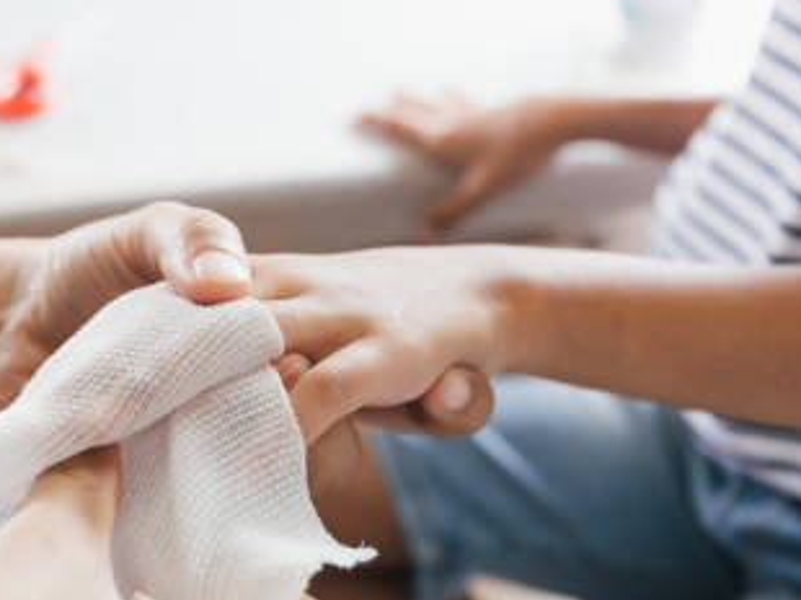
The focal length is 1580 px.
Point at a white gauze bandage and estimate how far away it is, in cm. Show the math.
Pixel: (174, 461)
Edges: (45, 363), (308, 575)
Size in the image = sqrt((308 - 45)^2 + (575 - 363)^2) = 338 px
Real size: about 9.4 cm
Depth = focal length * real size / size in the image = 1580 * 9.4 / 338 = 43.9 cm
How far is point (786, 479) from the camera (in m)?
0.607
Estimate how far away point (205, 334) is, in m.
0.446
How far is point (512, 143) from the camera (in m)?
0.674
